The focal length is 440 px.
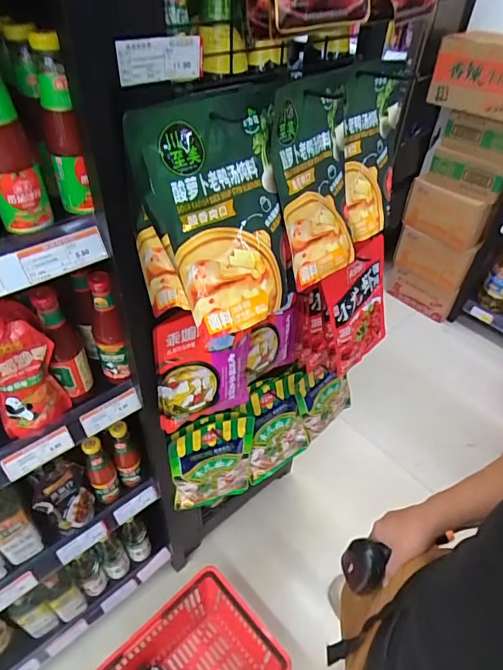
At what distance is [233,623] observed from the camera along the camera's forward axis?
42.63 inches

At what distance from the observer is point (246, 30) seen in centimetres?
50.5

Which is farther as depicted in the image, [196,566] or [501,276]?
[501,276]

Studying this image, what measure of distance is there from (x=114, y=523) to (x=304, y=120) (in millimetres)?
818

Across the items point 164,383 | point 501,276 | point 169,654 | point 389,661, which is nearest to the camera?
point 389,661

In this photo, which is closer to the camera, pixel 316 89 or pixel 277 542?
pixel 316 89

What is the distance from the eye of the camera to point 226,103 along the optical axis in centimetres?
47.0

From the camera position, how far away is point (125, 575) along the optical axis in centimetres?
110.7

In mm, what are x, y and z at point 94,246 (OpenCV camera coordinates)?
(-185, -104, 514)

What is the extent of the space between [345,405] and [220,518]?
50.8 centimetres

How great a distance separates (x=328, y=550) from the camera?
1334 millimetres

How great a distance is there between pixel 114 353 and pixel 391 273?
1.73m

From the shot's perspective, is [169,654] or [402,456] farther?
[402,456]

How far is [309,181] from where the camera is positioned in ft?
1.92

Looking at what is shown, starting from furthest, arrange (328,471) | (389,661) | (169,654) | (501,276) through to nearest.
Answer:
(501,276), (328,471), (169,654), (389,661)

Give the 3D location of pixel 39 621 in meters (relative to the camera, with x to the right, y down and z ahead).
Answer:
(-0.466, 0.631, 0.960)

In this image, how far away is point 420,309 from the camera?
6.739ft

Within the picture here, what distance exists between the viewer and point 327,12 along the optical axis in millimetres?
446

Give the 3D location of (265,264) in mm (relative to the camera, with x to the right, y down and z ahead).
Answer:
(18, -86, 538)

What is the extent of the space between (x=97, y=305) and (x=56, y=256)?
0.14 m

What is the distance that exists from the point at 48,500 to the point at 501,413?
5.123ft

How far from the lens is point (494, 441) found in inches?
59.85

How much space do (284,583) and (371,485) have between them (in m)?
0.43
